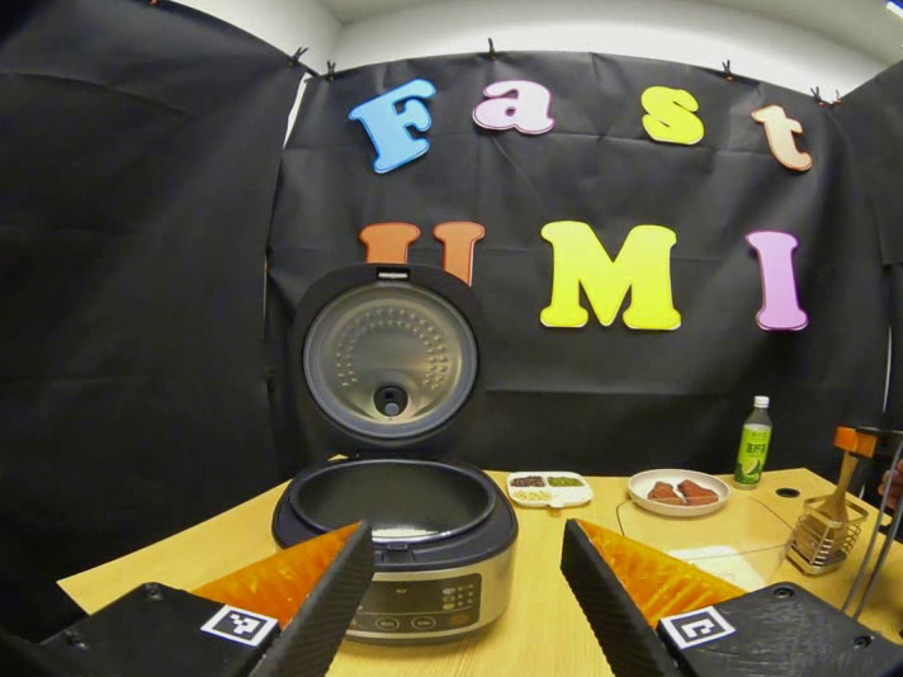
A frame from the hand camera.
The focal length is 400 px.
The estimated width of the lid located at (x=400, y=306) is 7.6 inches.
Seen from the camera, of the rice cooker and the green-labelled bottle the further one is the green-labelled bottle.
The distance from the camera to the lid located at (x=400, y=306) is 16.1 inches.
